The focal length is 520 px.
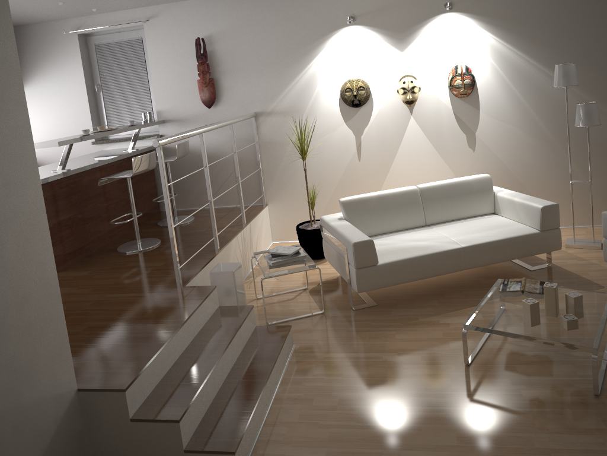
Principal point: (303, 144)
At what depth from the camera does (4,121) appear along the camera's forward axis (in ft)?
7.14

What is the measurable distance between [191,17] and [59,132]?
2178 millimetres

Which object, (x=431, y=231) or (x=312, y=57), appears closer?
(x=431, y=231)

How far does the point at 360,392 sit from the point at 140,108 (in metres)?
4.34

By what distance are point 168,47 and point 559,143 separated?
14.0ft

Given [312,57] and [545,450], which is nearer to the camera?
[545,450]

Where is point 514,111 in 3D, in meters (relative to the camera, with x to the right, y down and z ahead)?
(2.13, -0.33, 5.23)

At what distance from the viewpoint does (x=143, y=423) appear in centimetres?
243

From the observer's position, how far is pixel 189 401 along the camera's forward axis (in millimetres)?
2531

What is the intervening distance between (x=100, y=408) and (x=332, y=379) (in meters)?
1.31

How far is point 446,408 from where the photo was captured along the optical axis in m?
2.72

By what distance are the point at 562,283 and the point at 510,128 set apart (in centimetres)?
175

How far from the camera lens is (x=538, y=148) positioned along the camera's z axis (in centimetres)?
523

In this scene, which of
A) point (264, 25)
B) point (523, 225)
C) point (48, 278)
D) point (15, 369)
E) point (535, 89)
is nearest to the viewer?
point (15, 369)

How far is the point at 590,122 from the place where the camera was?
449 cm

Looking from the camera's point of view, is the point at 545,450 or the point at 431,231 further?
the point at 431,231

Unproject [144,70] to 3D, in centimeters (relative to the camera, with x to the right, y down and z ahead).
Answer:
(-186, -86, 609)

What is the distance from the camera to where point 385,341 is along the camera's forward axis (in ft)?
11.4

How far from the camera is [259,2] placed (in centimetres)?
557

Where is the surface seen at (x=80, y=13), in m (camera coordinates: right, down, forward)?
(-2.49, -1.46, 5.80)

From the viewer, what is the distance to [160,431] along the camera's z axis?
2418 mm

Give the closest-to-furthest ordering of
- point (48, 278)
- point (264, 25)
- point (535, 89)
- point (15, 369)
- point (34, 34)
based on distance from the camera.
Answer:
point (15, 369)
point (48, 278)
point (535, 89)
point (264, 25)
point (34, 34)

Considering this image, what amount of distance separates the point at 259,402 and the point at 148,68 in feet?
14.2
